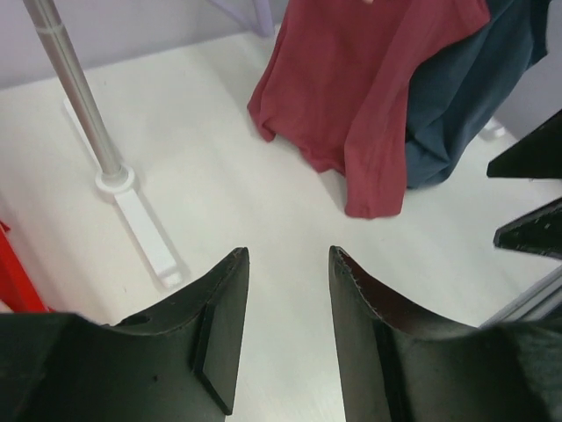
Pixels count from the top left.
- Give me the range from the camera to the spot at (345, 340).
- 10.4 cm
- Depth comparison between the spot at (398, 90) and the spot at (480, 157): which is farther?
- The spot at (480, 157)
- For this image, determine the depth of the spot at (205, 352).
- 7.6 cm
